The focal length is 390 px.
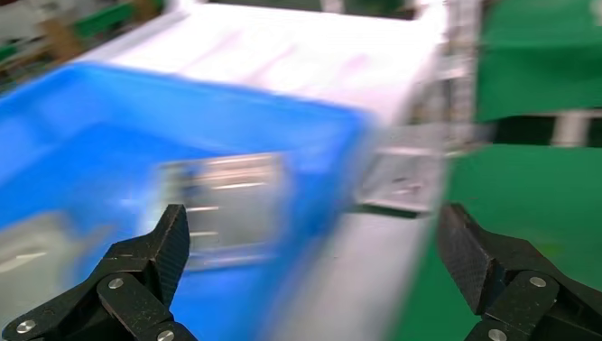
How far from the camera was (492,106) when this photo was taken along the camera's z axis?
1363mm

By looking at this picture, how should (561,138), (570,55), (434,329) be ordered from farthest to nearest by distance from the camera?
(561,138), (570,55), (434,329)

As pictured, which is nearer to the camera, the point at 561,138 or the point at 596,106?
the point at 596,106

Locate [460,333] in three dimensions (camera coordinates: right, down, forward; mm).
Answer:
(199, 204, 487)

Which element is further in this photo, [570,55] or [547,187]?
[570,55]

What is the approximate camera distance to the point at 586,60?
3.806 feet

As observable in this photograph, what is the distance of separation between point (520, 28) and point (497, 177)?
0.792 meters

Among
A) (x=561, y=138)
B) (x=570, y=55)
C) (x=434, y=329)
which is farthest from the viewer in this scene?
(x=561, y=138)

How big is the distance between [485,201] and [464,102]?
96.2 centimetres

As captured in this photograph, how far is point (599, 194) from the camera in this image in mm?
635

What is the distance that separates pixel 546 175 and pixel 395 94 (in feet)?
1.292

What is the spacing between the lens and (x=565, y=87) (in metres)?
1.229

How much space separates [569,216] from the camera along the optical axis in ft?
2.000

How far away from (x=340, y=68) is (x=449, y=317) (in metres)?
0.363

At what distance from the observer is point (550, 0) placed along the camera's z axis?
4.628 ft

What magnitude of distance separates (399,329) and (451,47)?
119.3 centimetres

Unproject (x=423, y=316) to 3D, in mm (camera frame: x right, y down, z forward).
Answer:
(161, 192, 513)

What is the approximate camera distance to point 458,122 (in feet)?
5.318

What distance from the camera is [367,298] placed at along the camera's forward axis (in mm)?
661

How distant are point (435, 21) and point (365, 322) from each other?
1.554 feet

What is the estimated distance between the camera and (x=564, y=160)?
2.349ft

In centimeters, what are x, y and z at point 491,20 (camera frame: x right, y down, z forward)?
(64.4, -50.8, 137.8)
